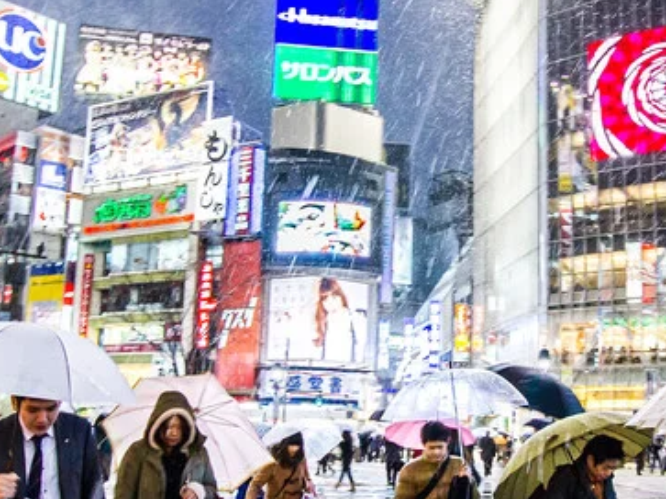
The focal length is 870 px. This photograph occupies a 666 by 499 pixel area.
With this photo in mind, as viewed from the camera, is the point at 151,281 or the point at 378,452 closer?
the point at 378,452

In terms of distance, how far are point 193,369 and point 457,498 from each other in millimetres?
51388

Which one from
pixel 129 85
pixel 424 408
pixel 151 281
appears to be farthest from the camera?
pixel 129 85

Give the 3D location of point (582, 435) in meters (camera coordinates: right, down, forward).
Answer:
(1.55, 1.15, 5.22)

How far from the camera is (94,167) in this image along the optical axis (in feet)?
237

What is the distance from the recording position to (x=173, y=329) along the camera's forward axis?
6539 cm

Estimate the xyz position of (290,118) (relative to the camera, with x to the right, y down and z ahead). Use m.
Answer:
(-3.24, -10.90, 74.96)

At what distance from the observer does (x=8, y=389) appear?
3875 mm

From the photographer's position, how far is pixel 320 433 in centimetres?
1290

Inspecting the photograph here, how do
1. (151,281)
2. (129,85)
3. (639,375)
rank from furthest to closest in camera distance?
(129,85)
(151,281)
(639,375)

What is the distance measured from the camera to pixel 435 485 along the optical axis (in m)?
5.90

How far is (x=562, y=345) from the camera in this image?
63010mm

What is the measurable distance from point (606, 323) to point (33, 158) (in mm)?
53576

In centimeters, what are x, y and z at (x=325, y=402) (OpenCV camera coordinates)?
(-34, 1112, 6284)

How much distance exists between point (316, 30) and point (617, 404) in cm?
4157

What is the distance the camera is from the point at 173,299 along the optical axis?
225 ft

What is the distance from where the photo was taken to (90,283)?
71.9 meters

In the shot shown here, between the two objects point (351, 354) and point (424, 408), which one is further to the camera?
point (351, 354)

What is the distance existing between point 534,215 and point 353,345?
18.4m

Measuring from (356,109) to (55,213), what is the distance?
27825 mm

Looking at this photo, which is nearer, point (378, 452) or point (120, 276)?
point (378, 452)

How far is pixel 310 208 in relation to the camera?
223ft

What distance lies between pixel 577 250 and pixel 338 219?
1840 cm
